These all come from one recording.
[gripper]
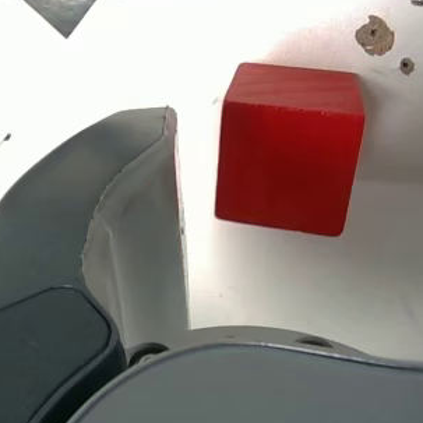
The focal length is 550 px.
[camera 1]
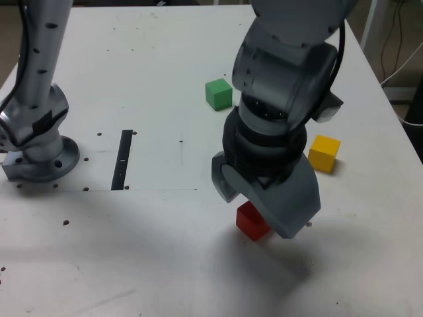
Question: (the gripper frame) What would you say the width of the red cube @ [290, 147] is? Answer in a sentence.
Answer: The red cube @ [290, 147] is roughly 3.9 cm across.

